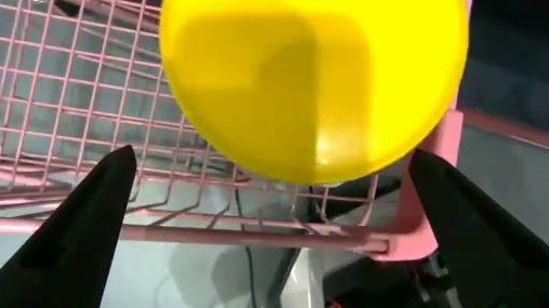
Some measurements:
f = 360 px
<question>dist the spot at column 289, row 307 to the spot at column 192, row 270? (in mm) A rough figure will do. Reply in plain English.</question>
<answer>~334 millimetres</answer>
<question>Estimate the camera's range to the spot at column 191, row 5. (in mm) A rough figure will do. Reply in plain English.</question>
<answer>Somewhere near 81 millimetres.</answer>
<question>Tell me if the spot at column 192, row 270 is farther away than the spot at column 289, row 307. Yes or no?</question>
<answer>yes</answer>
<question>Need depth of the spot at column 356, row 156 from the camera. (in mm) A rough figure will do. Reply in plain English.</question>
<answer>The depth is 83 millimetres.</answer>
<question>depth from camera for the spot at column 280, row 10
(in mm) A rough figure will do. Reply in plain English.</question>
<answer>About 79 millimetres from the camera.</answer>
